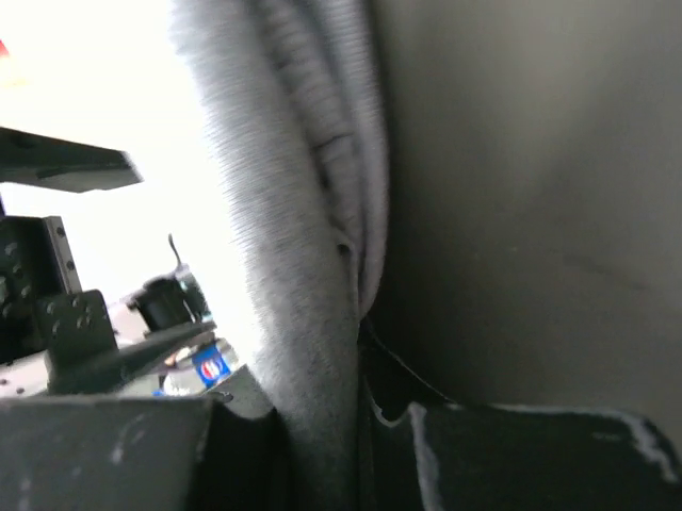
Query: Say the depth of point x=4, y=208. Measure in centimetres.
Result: 19
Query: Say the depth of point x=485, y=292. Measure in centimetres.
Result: 9
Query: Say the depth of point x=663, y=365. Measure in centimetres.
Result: 6
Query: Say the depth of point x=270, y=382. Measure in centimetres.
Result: 7
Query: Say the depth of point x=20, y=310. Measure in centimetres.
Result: 20
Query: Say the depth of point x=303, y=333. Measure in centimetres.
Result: 7
